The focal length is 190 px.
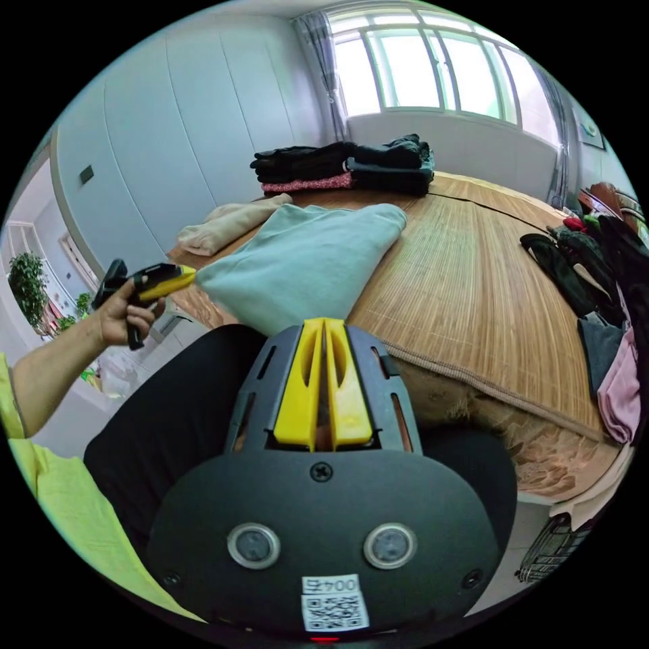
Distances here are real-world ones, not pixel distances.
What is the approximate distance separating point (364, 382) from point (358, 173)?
28.93 inches

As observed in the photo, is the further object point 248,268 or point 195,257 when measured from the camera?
point 195,257

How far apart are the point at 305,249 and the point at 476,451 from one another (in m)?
0.281

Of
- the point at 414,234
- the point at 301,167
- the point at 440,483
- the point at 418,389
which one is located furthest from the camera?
the point at 301,167

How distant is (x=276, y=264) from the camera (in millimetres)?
226

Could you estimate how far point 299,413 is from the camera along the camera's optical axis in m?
0.066

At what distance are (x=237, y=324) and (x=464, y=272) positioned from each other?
326mm

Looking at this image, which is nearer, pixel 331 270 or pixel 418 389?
pixel 418 389

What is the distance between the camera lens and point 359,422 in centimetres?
6.3

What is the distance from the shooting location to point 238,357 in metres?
0.199

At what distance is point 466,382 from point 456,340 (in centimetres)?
4.6

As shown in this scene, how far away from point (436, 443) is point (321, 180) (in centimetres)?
84.1

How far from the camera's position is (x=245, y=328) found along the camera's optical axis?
9.04 inches

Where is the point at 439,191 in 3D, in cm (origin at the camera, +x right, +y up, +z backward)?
(40.7, 49.6, -49.5)

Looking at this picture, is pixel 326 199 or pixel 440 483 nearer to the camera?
pixel 440 483

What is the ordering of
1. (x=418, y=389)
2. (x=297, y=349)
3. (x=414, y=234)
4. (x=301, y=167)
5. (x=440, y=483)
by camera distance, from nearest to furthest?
(x=440, y=483), (x=297, y=349), (x=418, y=389), (x=414, y=234), (x=301, y=167)

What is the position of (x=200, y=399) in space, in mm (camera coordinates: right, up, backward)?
(-125, -69, -156)

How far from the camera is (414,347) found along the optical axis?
0.167 m

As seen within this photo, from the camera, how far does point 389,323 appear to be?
192 mm

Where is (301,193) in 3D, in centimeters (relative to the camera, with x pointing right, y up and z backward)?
(-10.2, 58.4, -68.2)

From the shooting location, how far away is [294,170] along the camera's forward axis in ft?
1.983

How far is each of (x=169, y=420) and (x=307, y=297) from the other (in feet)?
0.614

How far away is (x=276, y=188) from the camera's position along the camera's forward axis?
722 mm
